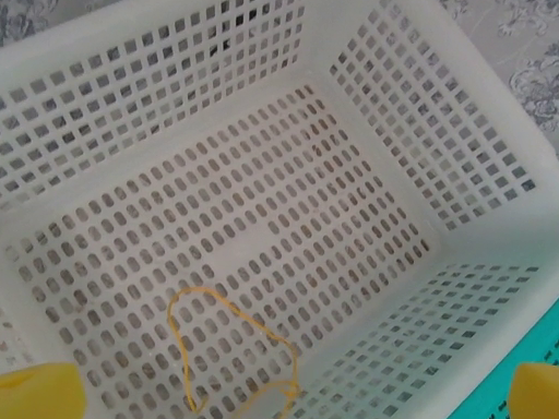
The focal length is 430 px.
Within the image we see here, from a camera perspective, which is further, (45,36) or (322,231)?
(322,231)

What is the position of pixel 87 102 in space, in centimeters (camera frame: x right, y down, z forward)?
(-11.0, -6.1, 24.9)

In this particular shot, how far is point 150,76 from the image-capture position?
26.5 centimetres

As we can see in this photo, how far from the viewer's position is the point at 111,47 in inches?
9.11

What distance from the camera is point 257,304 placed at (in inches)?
11.65

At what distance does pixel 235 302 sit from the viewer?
294 millimetres

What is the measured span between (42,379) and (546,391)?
9.7cm

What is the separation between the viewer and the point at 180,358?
0.275 meters

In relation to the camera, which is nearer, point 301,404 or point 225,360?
point 301,404

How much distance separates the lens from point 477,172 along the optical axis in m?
0.296

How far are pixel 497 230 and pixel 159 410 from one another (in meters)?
0.256

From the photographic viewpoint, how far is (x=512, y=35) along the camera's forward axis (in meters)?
0.274

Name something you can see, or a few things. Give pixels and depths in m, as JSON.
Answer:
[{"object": "white perforated plastic basket", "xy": [460, 128], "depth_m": 0.292}]

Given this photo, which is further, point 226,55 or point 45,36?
point 226,55

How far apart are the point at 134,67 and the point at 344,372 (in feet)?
0.745

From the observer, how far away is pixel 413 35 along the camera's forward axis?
0.289 metres

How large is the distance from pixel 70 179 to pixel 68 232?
35 millimetres

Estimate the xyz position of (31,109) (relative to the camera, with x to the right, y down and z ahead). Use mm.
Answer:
(-132, -53, 232)
